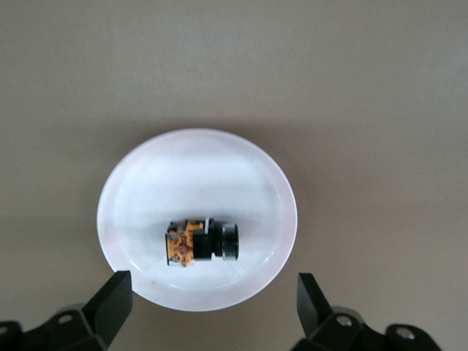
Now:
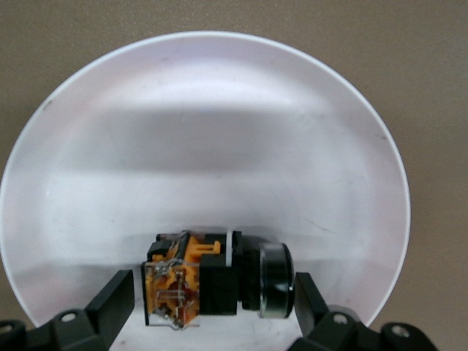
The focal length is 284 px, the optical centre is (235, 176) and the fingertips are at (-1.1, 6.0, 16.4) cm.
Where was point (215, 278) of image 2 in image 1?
[200, 240]
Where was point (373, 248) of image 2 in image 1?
[284, 225]
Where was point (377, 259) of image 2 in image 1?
[286, 231]
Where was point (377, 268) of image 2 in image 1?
[286, 235]
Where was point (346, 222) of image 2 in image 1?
[269, 212]
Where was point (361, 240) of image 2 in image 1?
[278, 222]
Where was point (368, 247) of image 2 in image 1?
[282, 225]
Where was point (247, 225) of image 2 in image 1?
[217, 215]
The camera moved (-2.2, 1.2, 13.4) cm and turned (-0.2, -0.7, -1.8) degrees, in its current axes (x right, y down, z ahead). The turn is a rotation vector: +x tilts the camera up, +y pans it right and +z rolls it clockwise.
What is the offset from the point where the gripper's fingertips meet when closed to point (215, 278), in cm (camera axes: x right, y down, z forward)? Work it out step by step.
Match in image 1: (200, 240)
Lens distortion: small
With the camera's turn undone = (200, 240) rotated by (0.2, 0.7, 1.8) degrees = (202, 238)
Disparity in y = 238 - 278 = -40 px
Pixels from centre = 238 - 176 = 62 px
Depth = (focal length * move down - pixels from centre * move ahead) / disparity = (284 * 1.2 - 62 * 13.4) / (-40) = (340.8 - 830.8) / (-40) = -490 / (-40) = 12.2 cm
Right of the camera = (x - centre x) * depth / focal length = (215 - 235) * 12.2 / 284 = -0.9 cm
Down from the camera = (y - centre y) * depth / focal length = (278 - 176) * 12.2 / 284 = 4.4 cm
From the fingertips = (right, down, depth) - fingertips = (-0.9, 4.4, 12.2) - (-1.1, 6.0, 16.4) = (0.2, -1.6, -4.2) cm
Would closing now pinch that exact spot? no
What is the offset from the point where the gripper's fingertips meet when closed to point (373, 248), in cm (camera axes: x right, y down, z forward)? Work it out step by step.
Match in image 1: (284, 225)
Lens distortion: small
With the camera's turn undone = (284, 225) rotated by (0.2, 0.7, 1.8) degrees = (286, 226)
Disparity in x = 286 - 373 = -87 px
Pixels from centre = 286 - 235 = 51 px
Depth = (focal length * move right - pixels from centre * move ahead) / disparity = (284 * (-2.2) - 51 * 13.4) / (-87) = (-624.8 - 683.4) / (-87) = -1308.2 / (-87) = 15.0 cm
Right of the camera = (x - centre x) * depth / focal length = (373 - 235) * 15.0 / 284 = 7.3 cm
Down from the camera = (y - centre y) * depth / focal length = (248 - 176) * 15.0 / 284 = 3.8 cm
From the fingertips = (right, down, depth) - fingertips = (7.3, 3.8, 15.0) - (-1.1, 6.0, 16.4) = (8.4, -2.2, -1.4) cm
Would closing now pinch that exact spot? no
